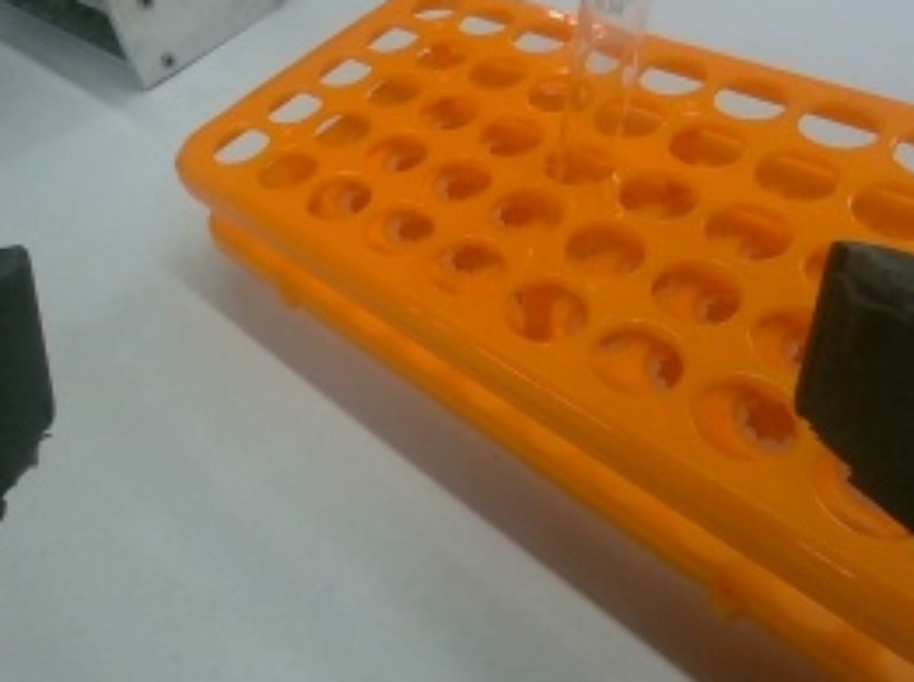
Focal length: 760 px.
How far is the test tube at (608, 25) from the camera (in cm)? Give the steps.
Physical span ≈ 1.3 cm
Endpoints: (580, 20), (642, 31)
Span in the image = √((642 - 580)² + (31 - 20)²) = 63 px
Distance = focal length × physical span / span in the image = 760 × 1.3 / 63 = 15.7 cm
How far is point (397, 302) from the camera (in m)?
0.179
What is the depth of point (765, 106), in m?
0.210
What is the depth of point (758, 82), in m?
0.205
